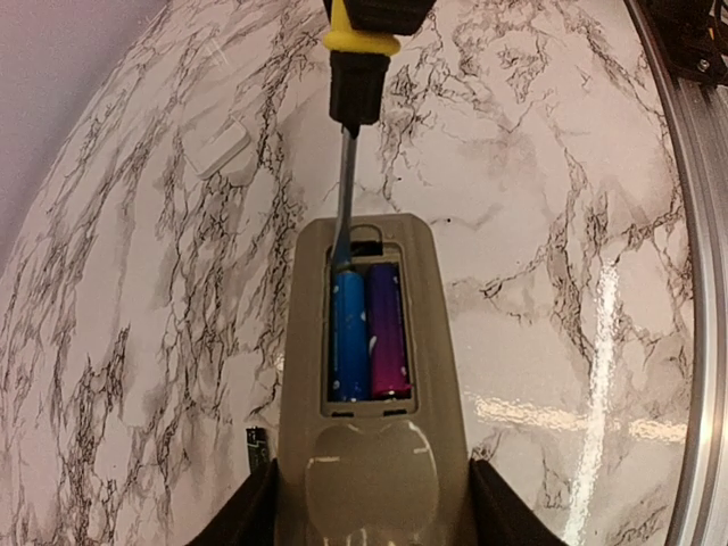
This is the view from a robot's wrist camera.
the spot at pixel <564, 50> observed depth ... 257 millimetres
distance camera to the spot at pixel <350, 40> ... 75 millimetres
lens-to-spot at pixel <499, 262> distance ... 211 millimetres
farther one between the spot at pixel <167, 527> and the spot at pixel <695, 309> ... the spot at pixel <167, 527>
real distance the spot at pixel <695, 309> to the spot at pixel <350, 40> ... 230 millimetres
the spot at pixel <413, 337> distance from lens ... 103 millimetres
